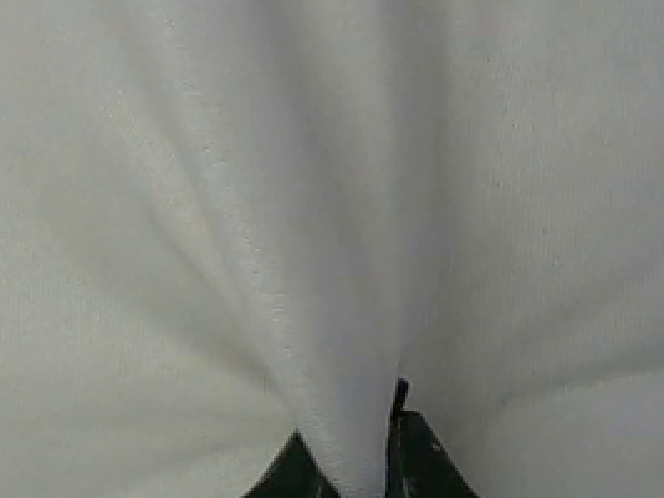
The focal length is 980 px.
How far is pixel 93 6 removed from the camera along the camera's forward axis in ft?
0.46

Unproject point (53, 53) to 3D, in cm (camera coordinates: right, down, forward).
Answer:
(-4.0, -2.8, 14.3)

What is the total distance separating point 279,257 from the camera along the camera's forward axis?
0.13 meters

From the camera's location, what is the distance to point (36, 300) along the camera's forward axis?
0.15 meters

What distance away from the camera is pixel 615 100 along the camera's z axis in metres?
0.17

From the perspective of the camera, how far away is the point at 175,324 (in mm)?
145

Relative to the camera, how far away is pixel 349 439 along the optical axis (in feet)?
0.37

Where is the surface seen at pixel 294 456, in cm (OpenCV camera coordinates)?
(-0.4, 2.6, 11.9)

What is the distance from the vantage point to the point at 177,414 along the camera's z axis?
151 millimetres

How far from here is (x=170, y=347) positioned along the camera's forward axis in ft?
0.48

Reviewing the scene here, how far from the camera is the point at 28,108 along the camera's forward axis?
5.69 inches
